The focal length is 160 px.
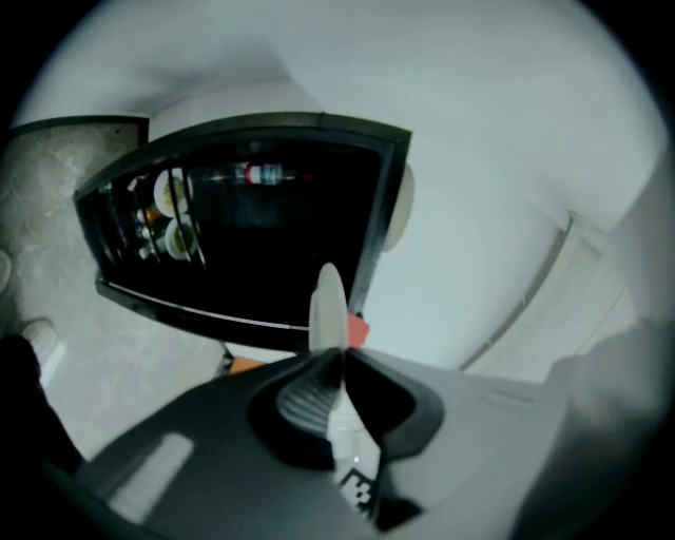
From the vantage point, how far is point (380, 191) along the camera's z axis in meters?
0.19

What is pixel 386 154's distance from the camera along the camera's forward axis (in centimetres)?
16.4

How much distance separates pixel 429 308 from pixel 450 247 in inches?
16.15

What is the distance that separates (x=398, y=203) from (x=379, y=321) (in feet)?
2.77

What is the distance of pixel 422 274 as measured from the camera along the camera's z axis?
74.8 centimetres

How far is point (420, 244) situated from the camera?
65.8cm

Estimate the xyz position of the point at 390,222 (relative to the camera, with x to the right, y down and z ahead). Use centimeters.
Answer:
(7.2, -6.9, 21.4)

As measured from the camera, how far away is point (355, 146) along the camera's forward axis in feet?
0.53

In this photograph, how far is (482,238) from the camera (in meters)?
0.65

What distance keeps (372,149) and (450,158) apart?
1.848 feet

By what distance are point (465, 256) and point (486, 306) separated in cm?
63.0

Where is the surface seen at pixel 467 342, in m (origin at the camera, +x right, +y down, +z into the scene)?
(1.238, 0.695, 1.217)

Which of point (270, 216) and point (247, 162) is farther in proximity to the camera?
point (270, 216)

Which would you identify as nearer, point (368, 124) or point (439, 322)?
point (368, 124)

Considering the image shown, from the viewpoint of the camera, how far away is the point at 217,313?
0.29 meters

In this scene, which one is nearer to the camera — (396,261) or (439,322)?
(396,261)

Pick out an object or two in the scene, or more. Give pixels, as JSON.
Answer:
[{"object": "white plate", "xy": [180, 239]}]

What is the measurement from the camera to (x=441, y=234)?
634 mm
